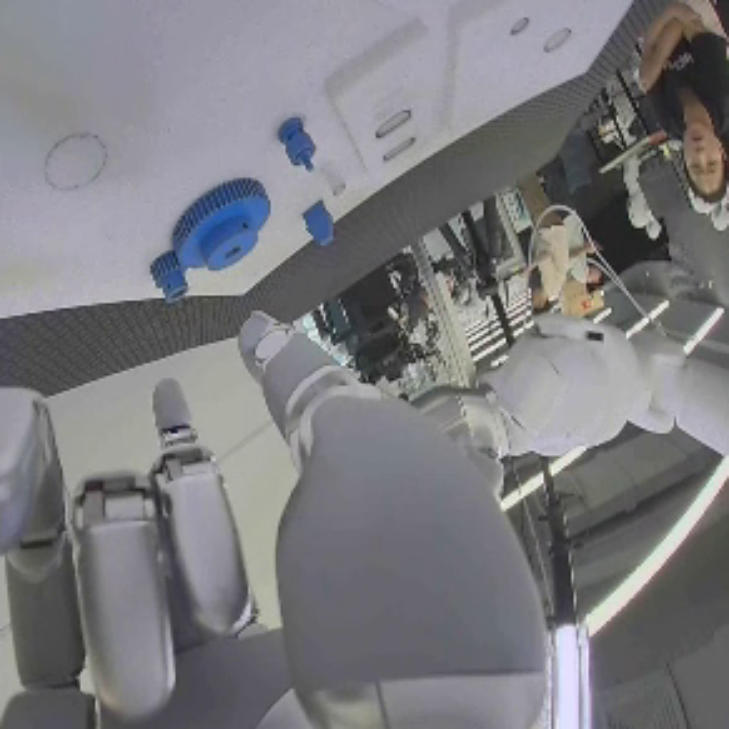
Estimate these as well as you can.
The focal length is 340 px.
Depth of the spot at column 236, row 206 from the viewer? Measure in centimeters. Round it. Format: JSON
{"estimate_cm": 17}
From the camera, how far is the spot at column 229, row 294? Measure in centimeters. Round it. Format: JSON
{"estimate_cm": 33}
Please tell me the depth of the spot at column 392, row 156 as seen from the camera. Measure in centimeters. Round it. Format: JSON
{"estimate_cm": 24}
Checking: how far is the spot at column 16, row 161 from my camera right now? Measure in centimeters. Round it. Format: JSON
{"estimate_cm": 6}
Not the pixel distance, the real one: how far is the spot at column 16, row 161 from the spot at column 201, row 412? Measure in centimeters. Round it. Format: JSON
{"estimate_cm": 120}
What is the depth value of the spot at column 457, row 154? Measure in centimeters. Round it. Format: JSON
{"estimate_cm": 33}
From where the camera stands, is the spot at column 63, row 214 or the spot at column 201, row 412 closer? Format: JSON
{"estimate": "spot at column 63, row 214"}
